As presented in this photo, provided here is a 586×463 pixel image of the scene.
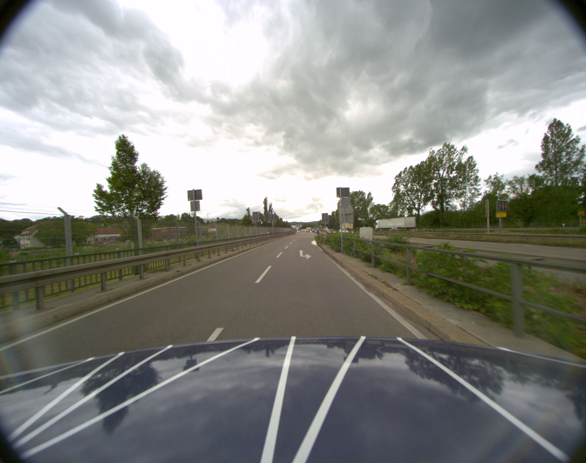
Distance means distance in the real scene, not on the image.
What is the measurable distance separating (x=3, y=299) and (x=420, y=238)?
31.6 m

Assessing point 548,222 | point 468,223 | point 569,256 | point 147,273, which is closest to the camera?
point 147,273

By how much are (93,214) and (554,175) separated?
56839 millimetres

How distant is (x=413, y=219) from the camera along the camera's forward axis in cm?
4589

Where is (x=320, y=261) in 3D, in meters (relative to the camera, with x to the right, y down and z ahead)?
(1.44, 1.55, 11.41)

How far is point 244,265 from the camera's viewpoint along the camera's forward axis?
35.1ft

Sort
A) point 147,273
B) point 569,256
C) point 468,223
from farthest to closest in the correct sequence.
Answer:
point 468,223
point 569,256
point 147,273

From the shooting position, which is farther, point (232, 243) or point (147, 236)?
point (232, 243)

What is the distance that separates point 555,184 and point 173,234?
174ft

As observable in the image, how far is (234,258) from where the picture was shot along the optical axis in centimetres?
1369

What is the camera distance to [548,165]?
33.8 m

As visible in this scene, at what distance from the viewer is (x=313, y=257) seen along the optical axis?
13.2 meters

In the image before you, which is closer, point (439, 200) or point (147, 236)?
point (147, 236)

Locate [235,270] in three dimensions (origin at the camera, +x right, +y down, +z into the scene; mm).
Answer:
(-2655, 1642, 9293)

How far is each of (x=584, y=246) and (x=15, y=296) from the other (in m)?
24.3

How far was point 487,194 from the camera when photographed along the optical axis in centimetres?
4728

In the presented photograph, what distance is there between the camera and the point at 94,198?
7772 mm

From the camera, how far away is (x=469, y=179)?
4872 centimetres

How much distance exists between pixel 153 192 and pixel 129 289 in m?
4.96

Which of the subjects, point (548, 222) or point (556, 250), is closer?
point (556, 250)

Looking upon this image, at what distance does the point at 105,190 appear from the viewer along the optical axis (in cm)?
847

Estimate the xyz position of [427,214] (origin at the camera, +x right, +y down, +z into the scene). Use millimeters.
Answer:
(41131, -6018, 63605)

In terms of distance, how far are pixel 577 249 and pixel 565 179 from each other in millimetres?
33615
